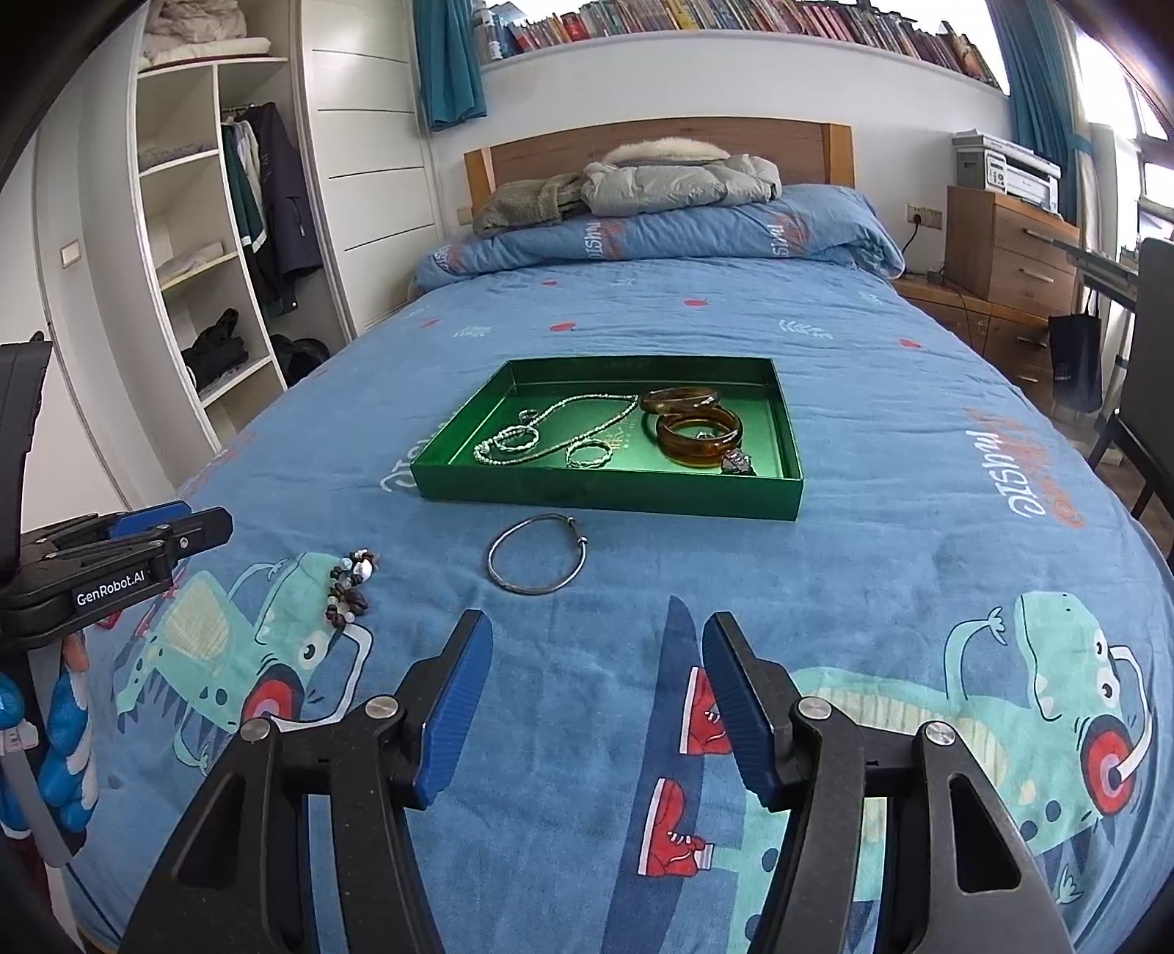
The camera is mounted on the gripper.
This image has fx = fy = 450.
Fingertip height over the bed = 10.5 cm
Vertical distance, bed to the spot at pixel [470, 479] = 2.6 cm
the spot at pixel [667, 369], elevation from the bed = 1.9 cm
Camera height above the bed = 21.4 cm
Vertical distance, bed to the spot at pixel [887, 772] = 13.1 cm
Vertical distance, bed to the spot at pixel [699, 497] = 1.8 cm
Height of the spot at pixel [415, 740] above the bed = 14.1 cm
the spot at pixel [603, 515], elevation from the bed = 0.0 cm
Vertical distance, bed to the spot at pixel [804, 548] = 0.0 cm
